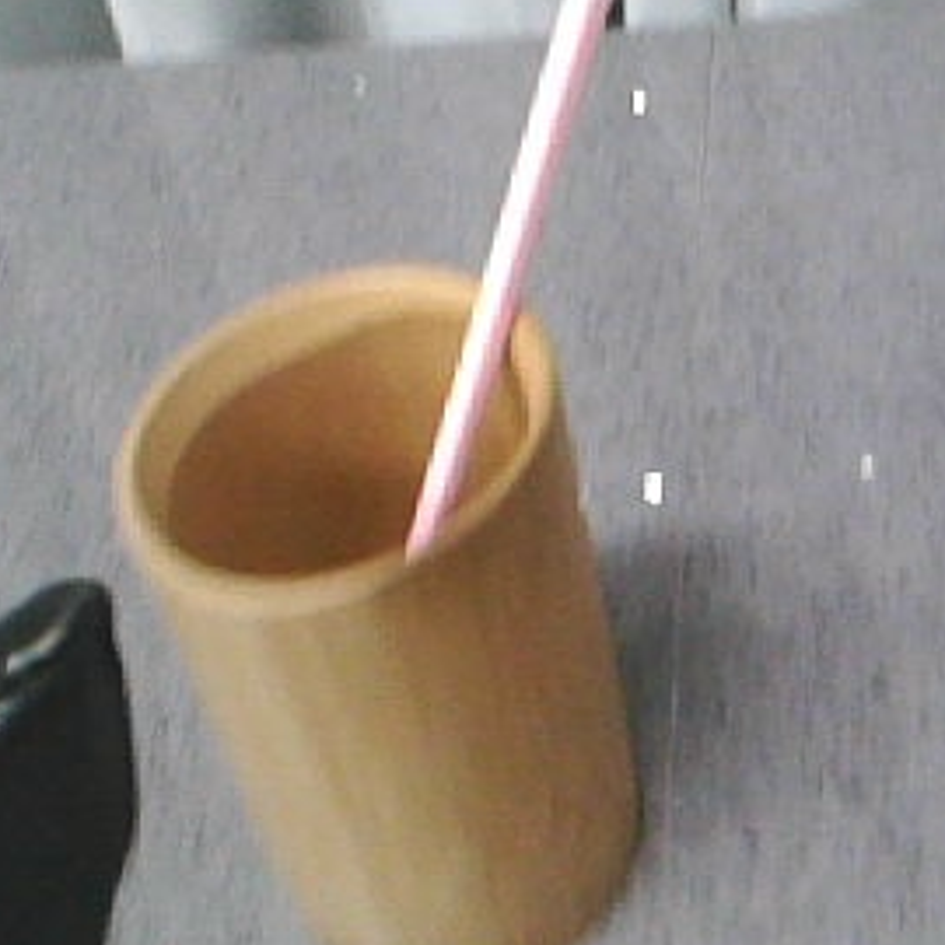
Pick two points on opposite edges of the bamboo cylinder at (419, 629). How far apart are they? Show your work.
Physical size ~ 7.5 cm
Opposite edges: (195, 675), (600, 593)
Apparent size = sqrt((600 - 195)**2 + (675 - 593)**2) = 413 px
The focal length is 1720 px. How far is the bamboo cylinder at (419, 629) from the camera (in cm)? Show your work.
Distance from the camera = focal length * physical size / apparent size = 1720 * 7.5 / 413 = 31.2 cm
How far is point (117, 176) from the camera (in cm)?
61.6
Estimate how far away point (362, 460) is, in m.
0.357
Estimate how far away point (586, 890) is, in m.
0.357
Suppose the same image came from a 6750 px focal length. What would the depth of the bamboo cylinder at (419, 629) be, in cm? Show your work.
Distance from the camera = focal length * physical size / apparent size = 6750 * 7.5 / 413 = 122.6 cm
